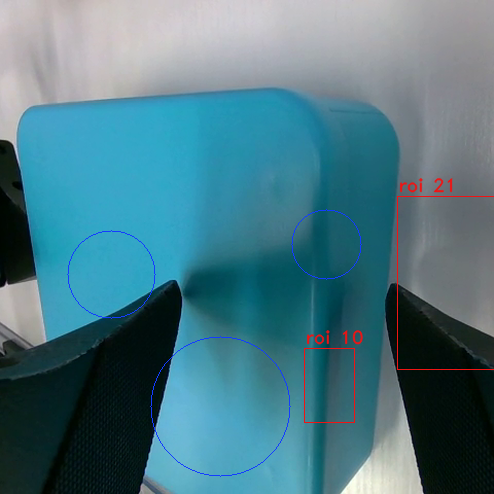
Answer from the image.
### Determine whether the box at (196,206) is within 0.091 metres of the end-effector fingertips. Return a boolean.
true

